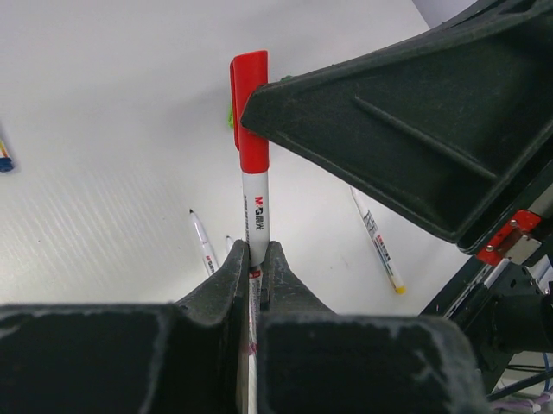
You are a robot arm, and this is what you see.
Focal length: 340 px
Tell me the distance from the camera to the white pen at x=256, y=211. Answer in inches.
5.2
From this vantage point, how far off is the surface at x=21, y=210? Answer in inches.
9.7
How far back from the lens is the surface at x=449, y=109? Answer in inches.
3.8
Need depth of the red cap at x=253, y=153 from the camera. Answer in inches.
4.8
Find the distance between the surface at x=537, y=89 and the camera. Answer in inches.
3.5
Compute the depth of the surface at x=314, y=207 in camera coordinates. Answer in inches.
14.0
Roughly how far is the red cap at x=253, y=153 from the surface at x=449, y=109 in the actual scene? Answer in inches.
2.5
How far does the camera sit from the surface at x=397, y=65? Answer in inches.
3.8
